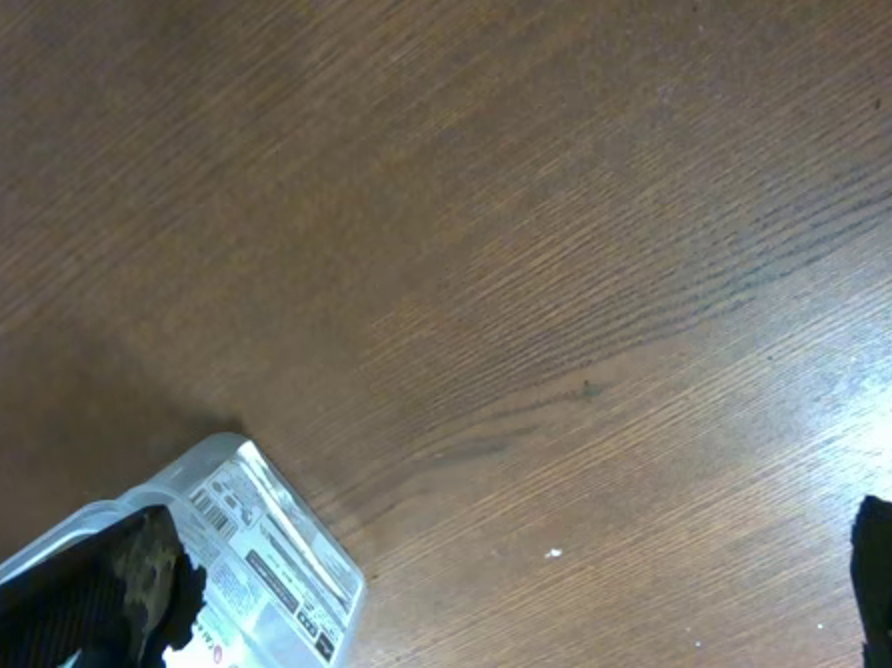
Prompt: From the wrist camera view, how far is the container at (279, 617) from the fingertips? Answer in cm. Reply in plain English.
Response: The container at (279, 617) is located 19.9 centimeters from the end effector's fingertips.

